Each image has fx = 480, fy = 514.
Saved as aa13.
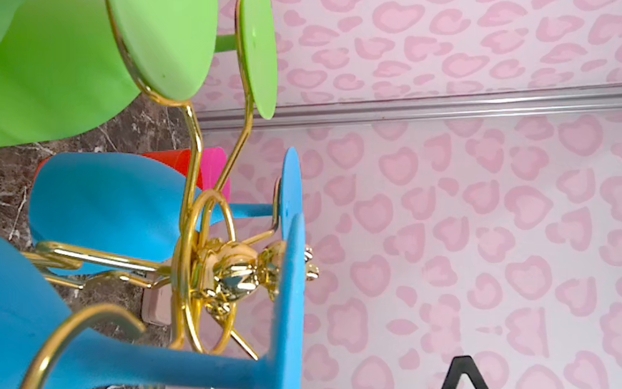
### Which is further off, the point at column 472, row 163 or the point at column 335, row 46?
The point at column 472, row 163.

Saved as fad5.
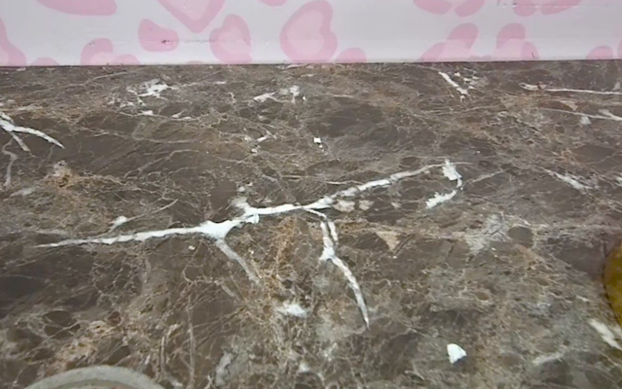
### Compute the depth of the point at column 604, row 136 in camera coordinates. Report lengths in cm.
41.3 cm.

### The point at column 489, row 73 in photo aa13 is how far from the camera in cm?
85.3 cm.

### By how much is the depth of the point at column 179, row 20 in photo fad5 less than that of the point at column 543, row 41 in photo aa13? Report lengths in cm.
34.2 cm.

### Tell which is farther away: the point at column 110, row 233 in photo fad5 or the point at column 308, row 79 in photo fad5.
The point at column 308, row 79 in photo fad5.

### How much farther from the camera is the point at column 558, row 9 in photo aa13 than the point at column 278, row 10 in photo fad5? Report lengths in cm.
25.6 cm.

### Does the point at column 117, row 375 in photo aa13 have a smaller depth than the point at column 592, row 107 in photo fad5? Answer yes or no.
Yes.

